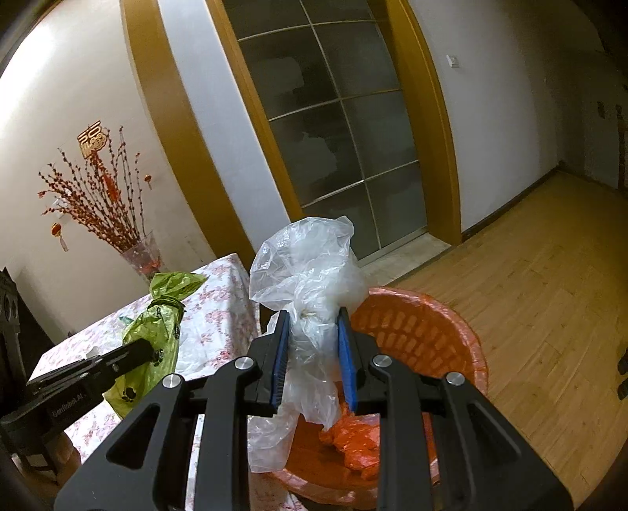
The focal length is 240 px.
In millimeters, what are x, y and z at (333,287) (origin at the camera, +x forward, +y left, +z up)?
(113, -10, -15)

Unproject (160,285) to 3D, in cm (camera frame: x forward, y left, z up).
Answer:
(20.6, 15.3, -3.0)

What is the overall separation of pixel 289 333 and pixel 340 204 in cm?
135.6

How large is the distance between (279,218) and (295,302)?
0.935 m

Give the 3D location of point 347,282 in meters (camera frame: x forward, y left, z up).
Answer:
(0.117, -0.017, -0.013)

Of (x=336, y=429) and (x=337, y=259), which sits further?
(x=336, y=429)

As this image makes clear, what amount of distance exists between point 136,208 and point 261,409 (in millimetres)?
803

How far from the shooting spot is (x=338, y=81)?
109.1 cm

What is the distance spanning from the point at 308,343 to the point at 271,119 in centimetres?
124.7

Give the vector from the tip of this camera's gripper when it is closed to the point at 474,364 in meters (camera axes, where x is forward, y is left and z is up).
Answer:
(0.058, -0.163, -0.075)

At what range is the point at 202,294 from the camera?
1.577 ft

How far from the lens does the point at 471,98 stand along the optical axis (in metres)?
1.060

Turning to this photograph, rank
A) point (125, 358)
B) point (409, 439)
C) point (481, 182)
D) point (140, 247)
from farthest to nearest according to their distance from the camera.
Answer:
point (481, 182)
point (140, 247)
point (125, 358)
point (409, 439)

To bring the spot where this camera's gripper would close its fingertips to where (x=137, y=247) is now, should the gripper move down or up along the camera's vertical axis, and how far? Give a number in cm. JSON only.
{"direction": "up", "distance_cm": 6.0}

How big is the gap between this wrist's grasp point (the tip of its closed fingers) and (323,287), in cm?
2.8

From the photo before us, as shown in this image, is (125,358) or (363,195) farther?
(363,195)

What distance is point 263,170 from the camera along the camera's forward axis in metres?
0.917

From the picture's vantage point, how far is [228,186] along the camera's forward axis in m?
0.899

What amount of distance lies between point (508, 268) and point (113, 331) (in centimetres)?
184.9

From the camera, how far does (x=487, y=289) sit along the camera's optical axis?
107.6 centimetres

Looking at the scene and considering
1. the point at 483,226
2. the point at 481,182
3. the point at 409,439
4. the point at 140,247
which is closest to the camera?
the point at 409,439

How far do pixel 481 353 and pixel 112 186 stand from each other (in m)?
0.645

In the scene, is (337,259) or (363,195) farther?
(363,195)

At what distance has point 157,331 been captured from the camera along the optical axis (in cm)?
15.1

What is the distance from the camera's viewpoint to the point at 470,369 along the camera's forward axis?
19.0cm

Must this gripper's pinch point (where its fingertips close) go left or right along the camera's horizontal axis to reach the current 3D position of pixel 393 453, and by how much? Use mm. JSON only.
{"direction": "right", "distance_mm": 17}

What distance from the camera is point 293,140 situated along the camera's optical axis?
1.170 metres
